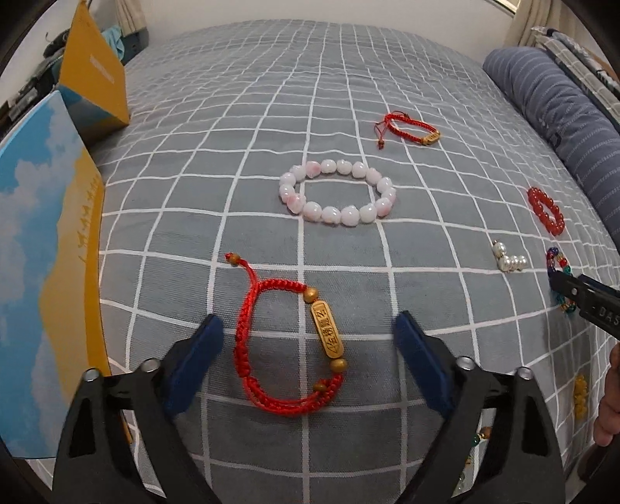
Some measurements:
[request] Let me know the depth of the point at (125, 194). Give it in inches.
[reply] 6.1
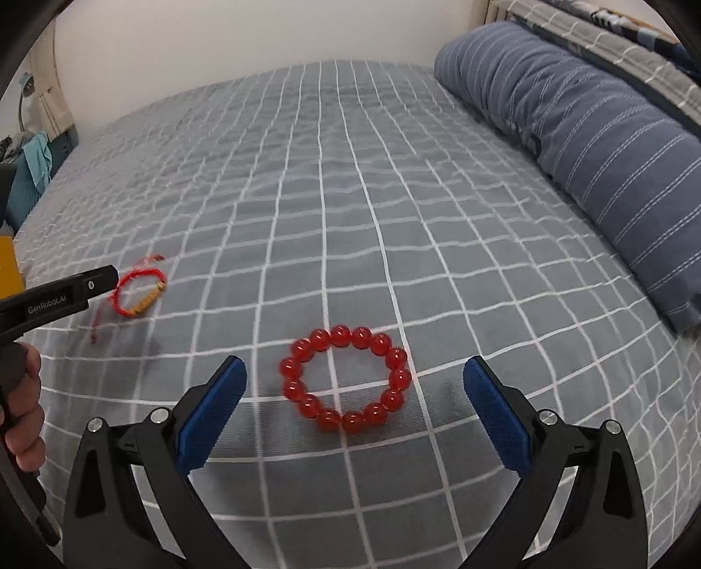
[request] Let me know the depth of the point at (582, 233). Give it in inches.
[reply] 9.8
